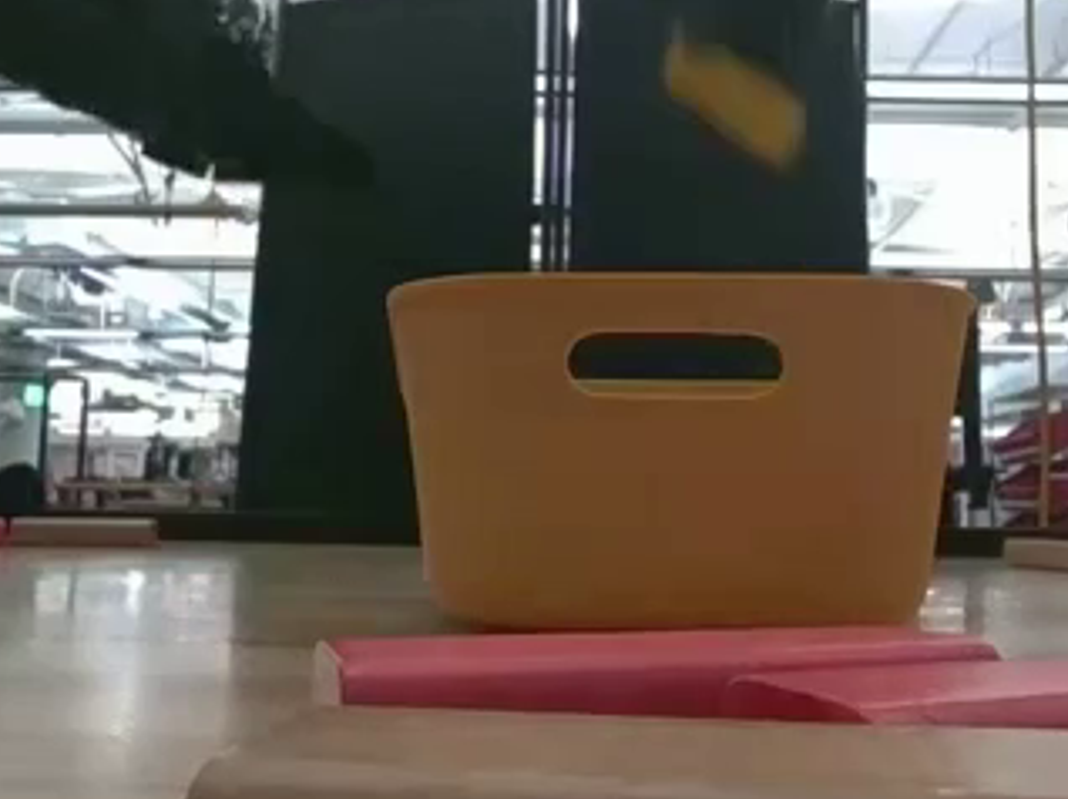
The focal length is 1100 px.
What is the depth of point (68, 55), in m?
0.465
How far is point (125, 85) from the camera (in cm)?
40.9
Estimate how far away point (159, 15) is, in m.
0.410
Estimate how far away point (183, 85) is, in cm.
41.4
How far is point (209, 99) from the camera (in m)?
0.453
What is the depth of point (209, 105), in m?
0.452
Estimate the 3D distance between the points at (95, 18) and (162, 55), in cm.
8.0
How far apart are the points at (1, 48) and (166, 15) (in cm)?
10.4
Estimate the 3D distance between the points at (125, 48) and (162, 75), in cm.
1.7
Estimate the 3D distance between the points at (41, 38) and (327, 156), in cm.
12.5
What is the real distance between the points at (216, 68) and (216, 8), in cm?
4.2
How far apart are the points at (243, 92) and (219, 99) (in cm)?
2.4
